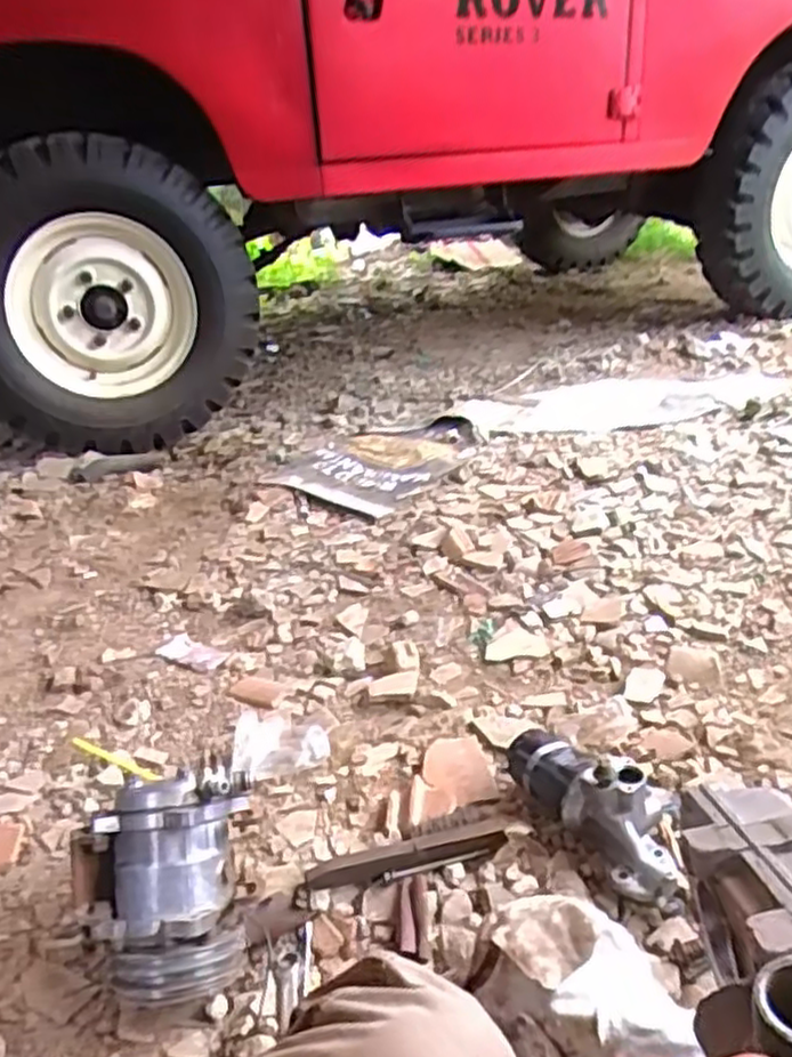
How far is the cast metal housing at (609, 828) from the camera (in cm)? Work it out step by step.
Edges: (530, 730), (685, 891)
Physical size ≈ 25.8 cm
Apparent size = √((685 - 530)² + (891 - 730)²) = 223 px
Focal length ≈ 790 px
Depth = focal length · physical size / apparent size = 790 · 25.8 / 223 = 91.4 cm
